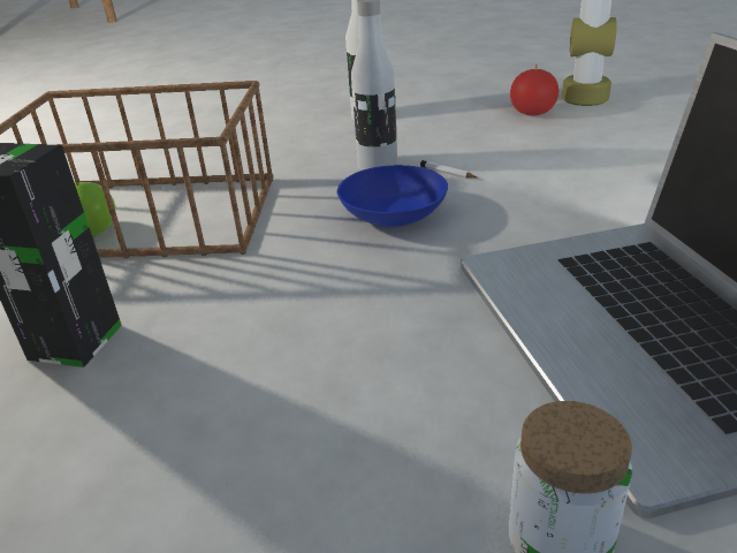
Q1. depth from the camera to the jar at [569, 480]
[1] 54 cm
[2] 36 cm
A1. 2

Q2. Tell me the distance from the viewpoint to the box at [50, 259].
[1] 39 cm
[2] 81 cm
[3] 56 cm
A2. 3

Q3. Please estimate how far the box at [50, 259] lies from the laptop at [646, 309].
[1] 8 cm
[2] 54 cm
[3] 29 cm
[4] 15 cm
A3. 2

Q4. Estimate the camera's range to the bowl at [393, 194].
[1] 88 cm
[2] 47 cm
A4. 1

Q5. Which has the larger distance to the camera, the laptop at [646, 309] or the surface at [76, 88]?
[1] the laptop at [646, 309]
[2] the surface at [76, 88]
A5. 2

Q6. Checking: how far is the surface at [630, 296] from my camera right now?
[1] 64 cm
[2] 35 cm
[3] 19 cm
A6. 1

